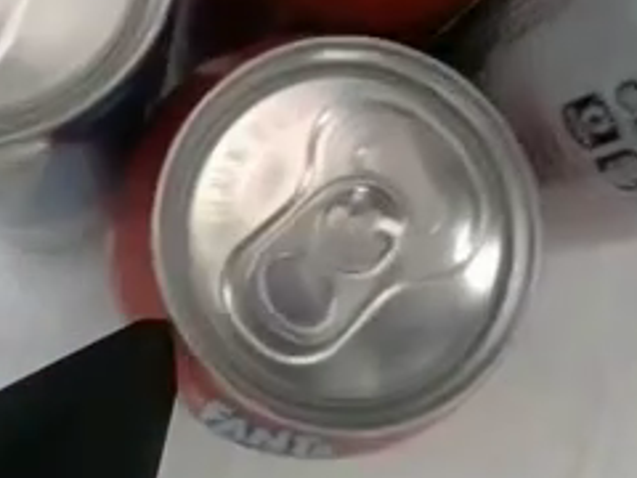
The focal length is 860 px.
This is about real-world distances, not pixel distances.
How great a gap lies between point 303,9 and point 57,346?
12.7cm

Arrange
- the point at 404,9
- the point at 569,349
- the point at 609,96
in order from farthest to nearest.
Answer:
the point at 569,349 → the point at 404,9 → the point at 609,96

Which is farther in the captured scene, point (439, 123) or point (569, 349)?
point (569, 349)

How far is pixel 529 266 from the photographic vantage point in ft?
0.387

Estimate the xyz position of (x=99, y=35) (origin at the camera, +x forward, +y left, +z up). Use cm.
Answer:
(9.8, 2.4, 2.3)

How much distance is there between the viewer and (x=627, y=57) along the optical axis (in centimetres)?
10.5

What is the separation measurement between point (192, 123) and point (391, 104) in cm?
2.7

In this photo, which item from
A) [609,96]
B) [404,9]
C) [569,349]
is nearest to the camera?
[609,96]

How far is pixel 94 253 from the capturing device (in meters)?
0.227

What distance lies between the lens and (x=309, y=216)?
113 mm

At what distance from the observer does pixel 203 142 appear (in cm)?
11.3

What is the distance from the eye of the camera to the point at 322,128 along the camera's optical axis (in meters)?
0.114

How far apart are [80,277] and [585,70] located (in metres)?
0.153

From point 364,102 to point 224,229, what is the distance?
0.083 ft

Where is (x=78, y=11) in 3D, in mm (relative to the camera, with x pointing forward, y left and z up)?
(98, 27, 26)

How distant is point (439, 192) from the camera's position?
11.6 centimetres

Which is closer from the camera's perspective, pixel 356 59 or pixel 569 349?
pixel 356 59

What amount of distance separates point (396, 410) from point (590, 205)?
46 millimetres

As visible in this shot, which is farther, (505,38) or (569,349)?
(569,349)

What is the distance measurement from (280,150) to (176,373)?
0.032 m

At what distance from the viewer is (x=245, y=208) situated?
113mm

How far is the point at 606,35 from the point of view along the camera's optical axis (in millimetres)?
107

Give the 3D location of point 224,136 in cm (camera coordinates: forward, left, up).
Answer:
(11.3, 1.2, 1.3)
